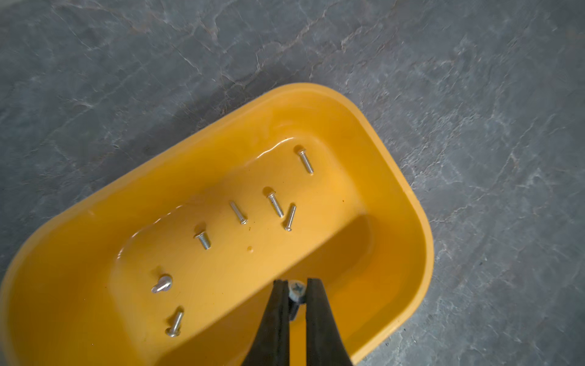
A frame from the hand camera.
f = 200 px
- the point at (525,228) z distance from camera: 214 mm
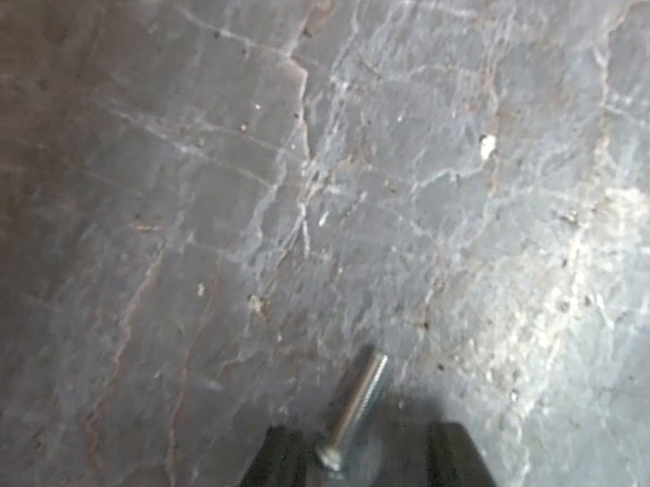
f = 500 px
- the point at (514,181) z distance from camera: 93 mm
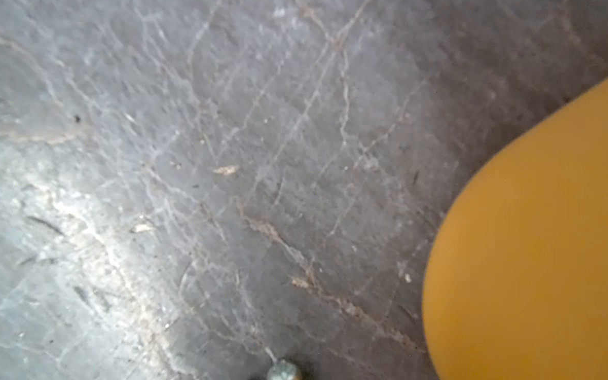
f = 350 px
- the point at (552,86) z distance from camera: 90 mm
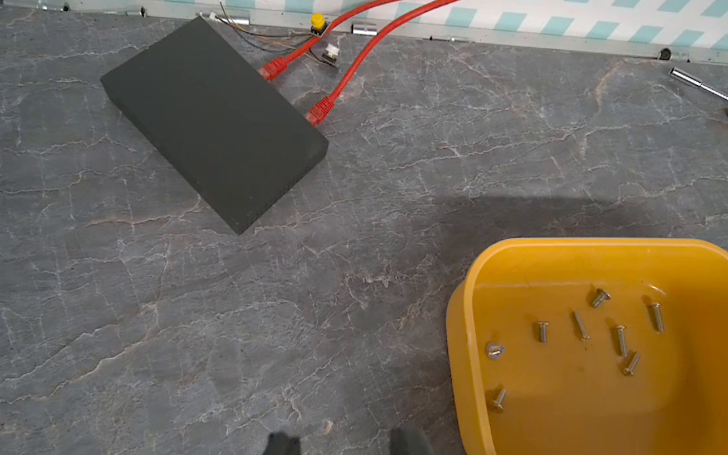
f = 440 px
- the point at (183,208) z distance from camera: 334 mm
